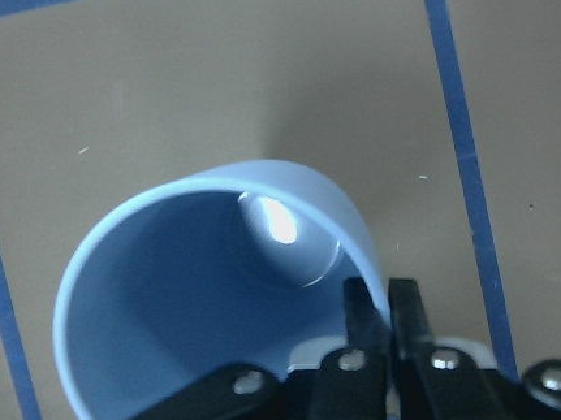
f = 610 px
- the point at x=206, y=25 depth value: 28.6 centimeters
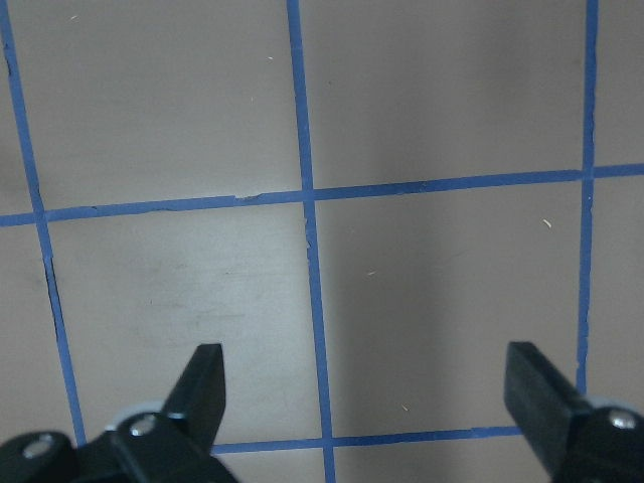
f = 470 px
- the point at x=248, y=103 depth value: 39.4 centimeters
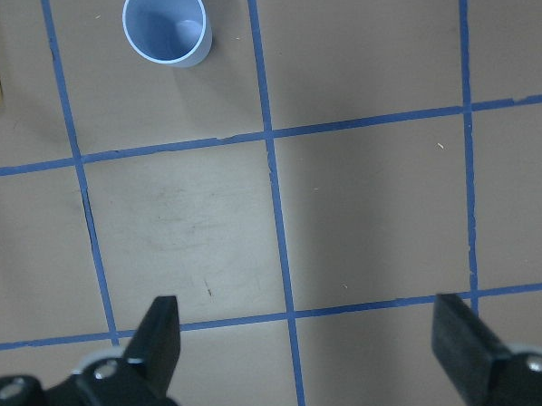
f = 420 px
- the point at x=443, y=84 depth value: 49.7 centimeters
